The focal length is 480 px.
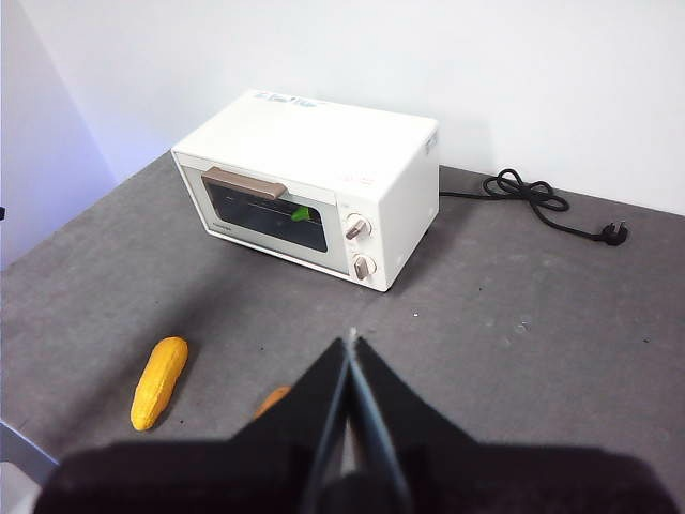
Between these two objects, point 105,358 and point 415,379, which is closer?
point 415,379

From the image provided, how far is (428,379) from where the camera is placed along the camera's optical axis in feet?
2.086

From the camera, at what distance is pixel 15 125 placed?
1.367 m

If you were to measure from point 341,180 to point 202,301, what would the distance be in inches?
12.62

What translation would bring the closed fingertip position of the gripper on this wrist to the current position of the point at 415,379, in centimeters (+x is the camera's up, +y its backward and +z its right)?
(-13.8, -50.4, 8.5)

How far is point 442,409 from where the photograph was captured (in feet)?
1.983

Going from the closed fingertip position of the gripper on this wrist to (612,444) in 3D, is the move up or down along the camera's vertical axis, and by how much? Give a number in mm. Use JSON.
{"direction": "down", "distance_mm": 190}

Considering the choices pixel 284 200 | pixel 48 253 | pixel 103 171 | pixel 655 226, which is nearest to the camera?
pixel 284 200

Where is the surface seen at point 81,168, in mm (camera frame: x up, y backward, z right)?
(282, -1570, -872)

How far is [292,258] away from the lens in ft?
2.578

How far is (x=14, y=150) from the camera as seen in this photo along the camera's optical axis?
1.389m

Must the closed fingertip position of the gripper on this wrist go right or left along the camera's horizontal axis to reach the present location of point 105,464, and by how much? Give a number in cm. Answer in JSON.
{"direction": "left", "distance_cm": 2.7}

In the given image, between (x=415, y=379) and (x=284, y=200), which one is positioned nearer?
(x=415, y=379)

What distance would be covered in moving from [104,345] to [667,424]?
76.3 cm

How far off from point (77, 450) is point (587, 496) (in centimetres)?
71.4

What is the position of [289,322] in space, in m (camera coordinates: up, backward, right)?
(-0.102, -0.728, -0.093)

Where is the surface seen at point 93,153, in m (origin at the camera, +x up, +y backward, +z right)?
(0.332, -1.578, -0.838)

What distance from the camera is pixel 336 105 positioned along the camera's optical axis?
772mm

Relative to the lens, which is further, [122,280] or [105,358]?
[122,280]

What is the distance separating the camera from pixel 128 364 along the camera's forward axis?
705mm

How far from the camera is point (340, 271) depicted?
0.739 metres

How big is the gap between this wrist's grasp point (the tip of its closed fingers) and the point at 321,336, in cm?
57.8

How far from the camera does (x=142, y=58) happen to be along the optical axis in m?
1.159

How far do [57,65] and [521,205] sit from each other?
51.84 inches

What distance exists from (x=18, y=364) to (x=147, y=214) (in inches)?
13.77

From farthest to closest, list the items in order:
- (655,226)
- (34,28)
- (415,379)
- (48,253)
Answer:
(34,28)
(48,253)
(655,226)
(415,379)

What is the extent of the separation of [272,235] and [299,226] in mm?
73
